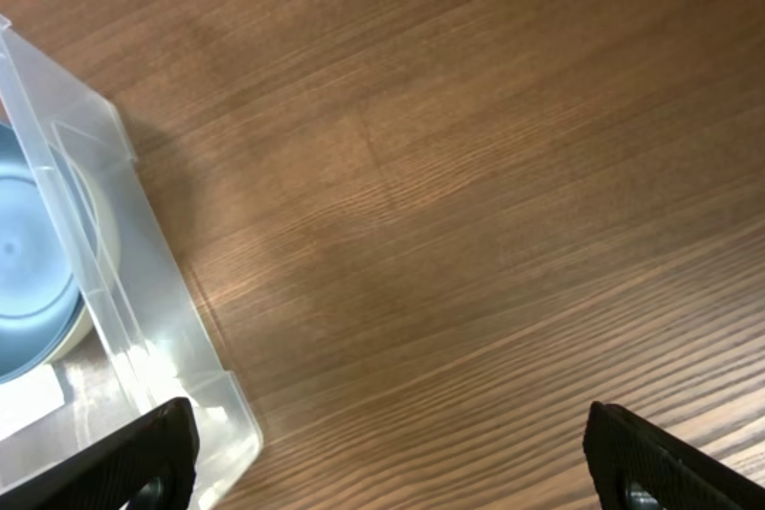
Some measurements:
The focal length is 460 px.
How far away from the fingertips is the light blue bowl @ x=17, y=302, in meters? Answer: 0.422 m
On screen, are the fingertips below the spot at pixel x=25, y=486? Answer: No
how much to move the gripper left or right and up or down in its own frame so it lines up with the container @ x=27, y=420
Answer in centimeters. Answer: Left by 32.0 cm; down by 21.8 cm
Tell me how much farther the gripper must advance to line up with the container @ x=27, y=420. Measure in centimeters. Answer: 21.9 cm
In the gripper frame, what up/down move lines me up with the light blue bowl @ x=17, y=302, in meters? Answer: Down by 0.121 m
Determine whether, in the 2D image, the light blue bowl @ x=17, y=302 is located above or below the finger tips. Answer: Above
